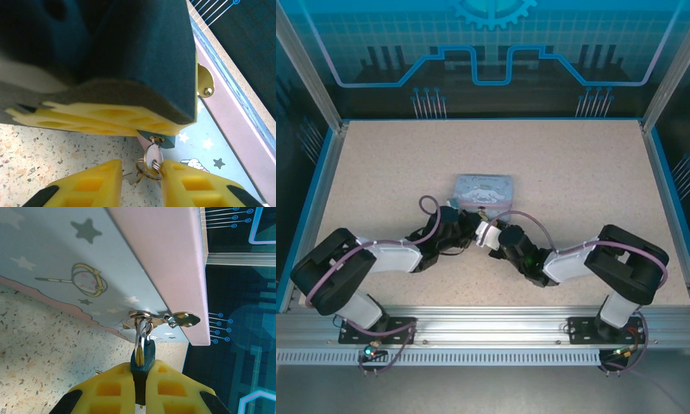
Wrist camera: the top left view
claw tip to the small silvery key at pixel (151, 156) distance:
0.017 metres
